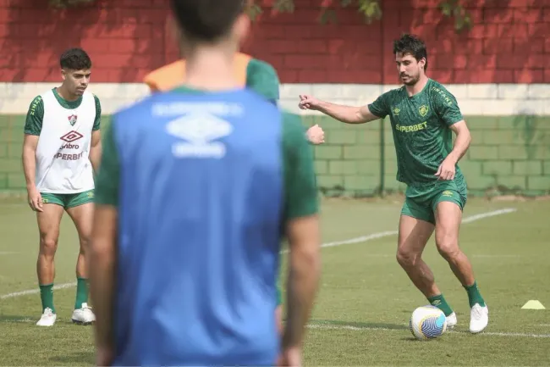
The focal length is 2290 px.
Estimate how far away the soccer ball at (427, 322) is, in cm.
1693.7
